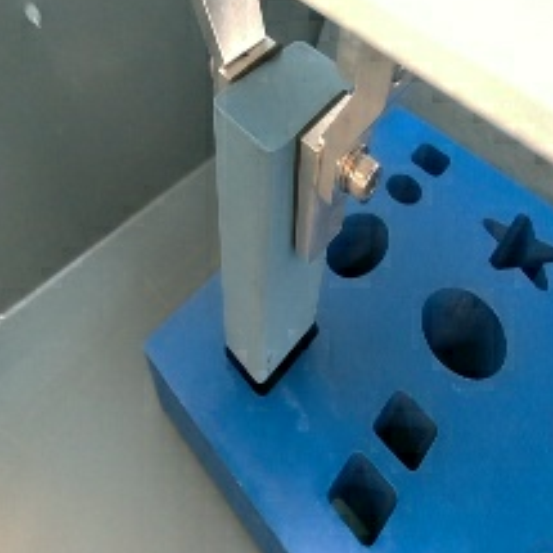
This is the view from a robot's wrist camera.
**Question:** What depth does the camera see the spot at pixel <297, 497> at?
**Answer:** 16.6 cm.

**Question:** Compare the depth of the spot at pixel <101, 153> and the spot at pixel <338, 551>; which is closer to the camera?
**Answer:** The spot at pixel <338, 551>.

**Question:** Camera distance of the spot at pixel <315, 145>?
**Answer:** 11.5 cm.

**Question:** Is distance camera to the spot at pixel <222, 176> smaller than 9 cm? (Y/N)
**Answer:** N.

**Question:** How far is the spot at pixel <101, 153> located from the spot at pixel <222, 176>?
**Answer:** 18.1 cm.

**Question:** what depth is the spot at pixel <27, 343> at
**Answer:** 24.9 cm.

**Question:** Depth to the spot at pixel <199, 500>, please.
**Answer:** 21.0 cm.

